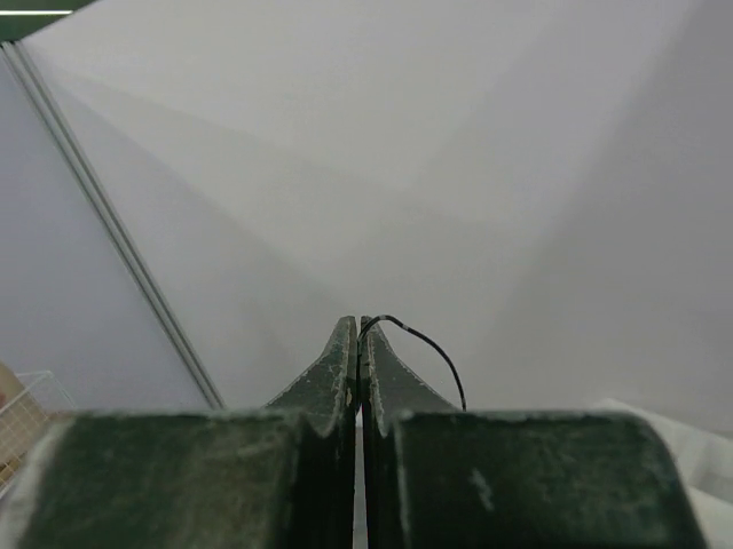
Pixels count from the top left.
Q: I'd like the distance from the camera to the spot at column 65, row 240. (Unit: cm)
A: It's 89.1 cm away.
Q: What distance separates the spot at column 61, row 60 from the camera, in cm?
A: Around 83.3 cm.
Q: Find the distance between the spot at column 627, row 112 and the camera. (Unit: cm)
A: Roughly 59.1 cm from the viewpoint.
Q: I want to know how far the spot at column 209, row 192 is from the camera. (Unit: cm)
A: Somewhere near 87.2 cm.
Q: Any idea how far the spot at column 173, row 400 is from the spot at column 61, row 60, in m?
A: Estimated: 0.755 m.
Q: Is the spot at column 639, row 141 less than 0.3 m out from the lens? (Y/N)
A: N
